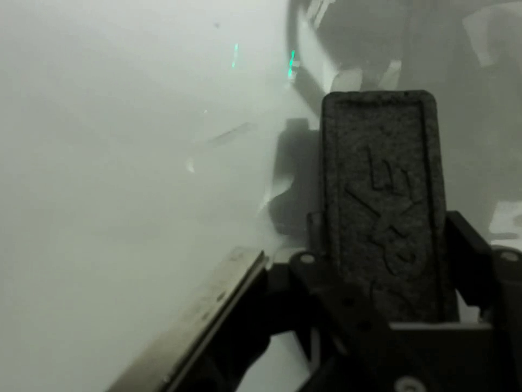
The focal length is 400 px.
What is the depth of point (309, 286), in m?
0.105
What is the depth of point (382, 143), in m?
0.165
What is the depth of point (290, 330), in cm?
12.2
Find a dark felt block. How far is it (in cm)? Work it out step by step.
Location: (380, 139)
Opposite edges: (326, 213), (445, 201)
Size in the image = sqrt((445 - 326)^2 + (213 - 201)^2) = 120 px
True size ≈ 4.7 cm
Distance = focal length * true size / size in the image = 400 * 4.7 / 120 = 15.7 cm
